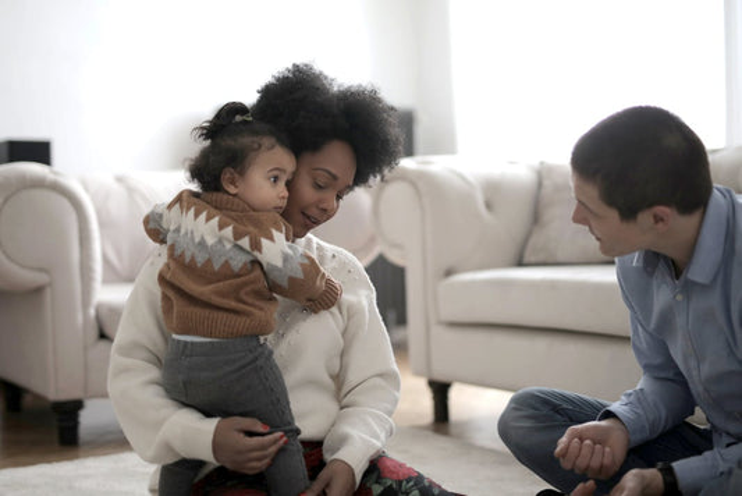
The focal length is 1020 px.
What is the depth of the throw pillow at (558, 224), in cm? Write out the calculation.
Endpoints: (566, 164), (566, 264)
True size ≈ 30.3 cm
Size in pixels = 264 − 164 = 100 px
Depth = focal length × true size ÷ size in pixels = 1020 × 30.3 ÷ 100 = 309.1 cm
